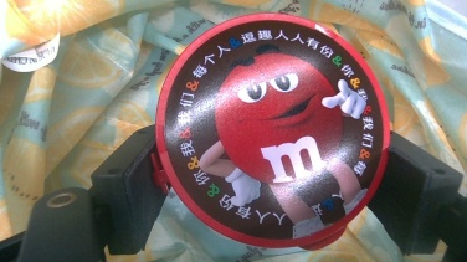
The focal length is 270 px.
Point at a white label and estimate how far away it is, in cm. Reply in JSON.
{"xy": [32, 55], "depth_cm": 9.5}
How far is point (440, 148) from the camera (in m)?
0.12
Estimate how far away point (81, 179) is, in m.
0.13
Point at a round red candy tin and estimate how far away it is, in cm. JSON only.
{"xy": [272, 127], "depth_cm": 6.5}
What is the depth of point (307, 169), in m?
0.07
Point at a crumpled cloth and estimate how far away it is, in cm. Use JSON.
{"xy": [60, 80], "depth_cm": 10.8}
